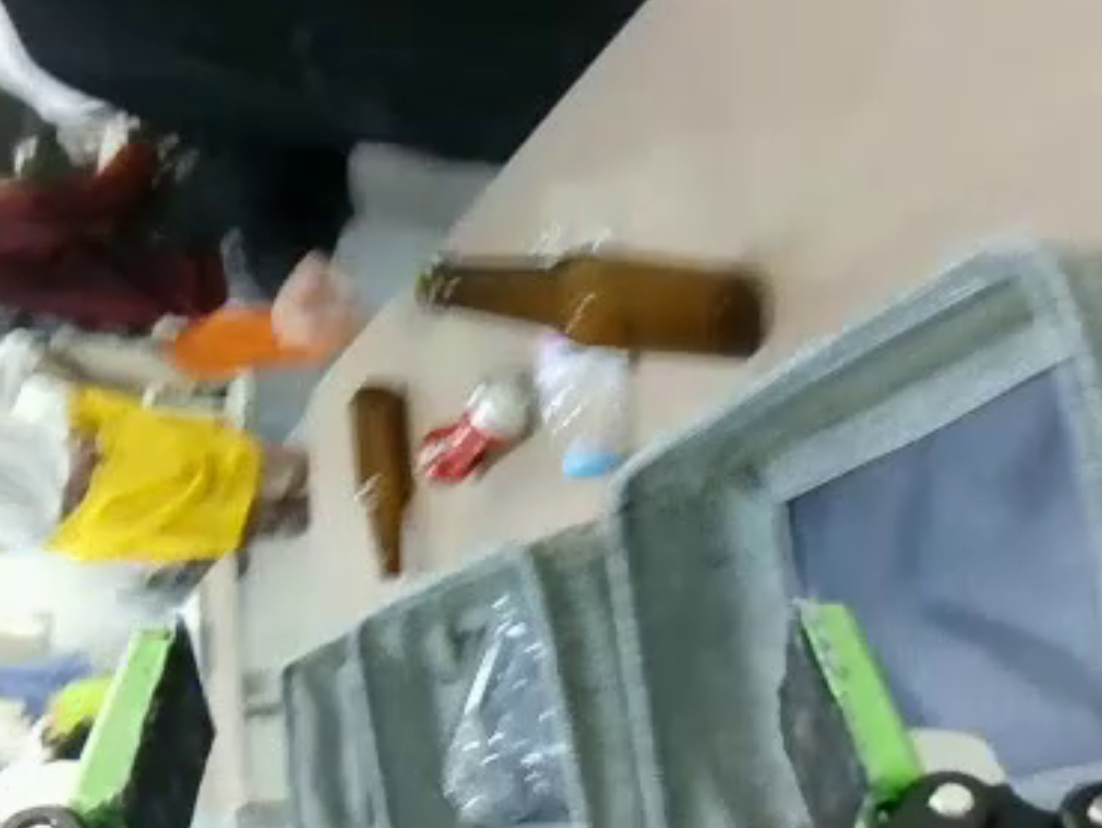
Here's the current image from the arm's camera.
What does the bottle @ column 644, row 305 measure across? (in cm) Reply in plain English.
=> To grasp the bottle @ column 644, row 305, the gripper must open about 4.5 cm.
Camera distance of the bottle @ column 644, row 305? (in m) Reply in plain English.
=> The distance between the lens and the bottle @ column 644, row 305 is 0.546 m.
